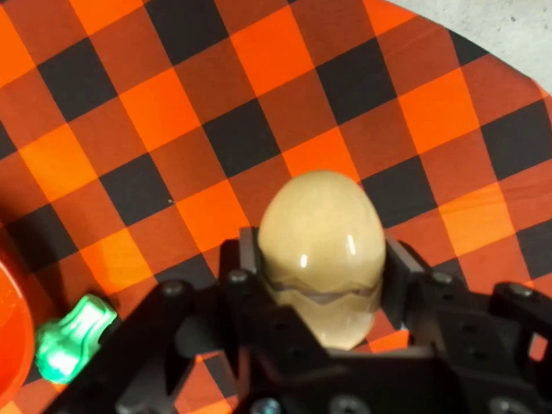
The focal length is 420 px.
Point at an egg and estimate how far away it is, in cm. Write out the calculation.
Location: (321, 218)
Edges: (261, 250), (383, 266)
Size in the image = sqrt((383 - 261)**2 + (266 - 250)**2) = 123 px
Real size ~ 4.1 cm
Depth = focal length * real size / size in the image = 420 * 4.1 / 123 = 14.0 cm
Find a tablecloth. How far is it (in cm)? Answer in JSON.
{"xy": [157, 112], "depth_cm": 28.3}
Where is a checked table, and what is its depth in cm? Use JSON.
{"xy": [209, 86], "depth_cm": 27.8}
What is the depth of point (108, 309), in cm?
30.4
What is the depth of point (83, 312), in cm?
29.8
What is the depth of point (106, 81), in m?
0.278
